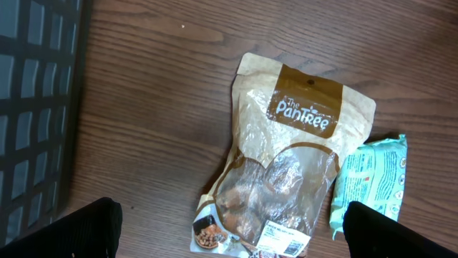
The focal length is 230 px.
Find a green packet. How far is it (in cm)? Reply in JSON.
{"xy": [371, 178], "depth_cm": 25.5}
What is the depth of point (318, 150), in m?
0.232
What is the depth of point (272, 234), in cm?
24.9
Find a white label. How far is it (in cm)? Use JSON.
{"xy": [283, 241], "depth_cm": 24.9}
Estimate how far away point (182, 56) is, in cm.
25.1
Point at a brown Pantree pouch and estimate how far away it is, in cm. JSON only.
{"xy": [303, 117], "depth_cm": 23.5}
